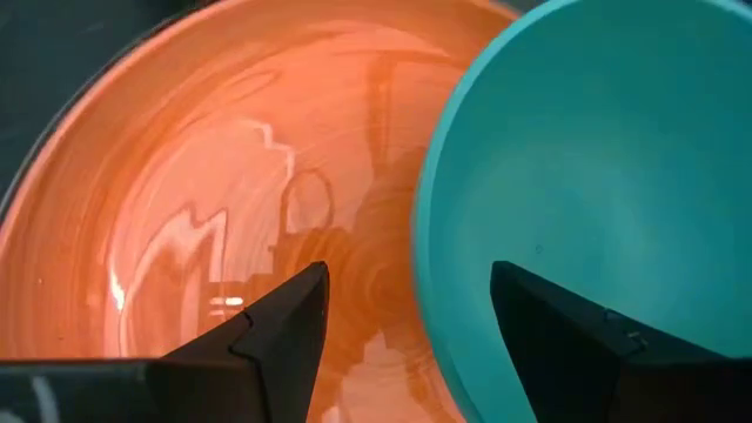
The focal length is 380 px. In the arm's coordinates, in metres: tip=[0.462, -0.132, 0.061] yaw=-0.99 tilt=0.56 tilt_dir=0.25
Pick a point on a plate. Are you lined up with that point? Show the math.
Plate: at (585, 178)
Going straight down, the gripper lands at: (390, 281)
Offset right in the picture ~ 0.071 m
Offset up in the picture ~ 0.039 m
Picture right, in the arm's axes = (cos(yaw), sin(yaw)) = (cos(-0.99), sin(-0.99)) = (0.549, -0.836)
Picture up, in the arm's axes = (-sin(yaw), cos(yaw)) = (0.836, 0.549)
Move = offset right * picture right + offset up * picture up = 0.071 * (0.549, -0.836) + 0.039 * (0.836, 0.549) = (0.072, -0.038) m
Target = tip + move = (0.462, -0.132) + (0.072, -0.038) = (0.534, -0.170) m
Distance to move = sqrt(0.072**2 + (-0.038)**2) = 0.081 m
Lined up (within 0.02 m)? 0.081 >= 0.02, so no
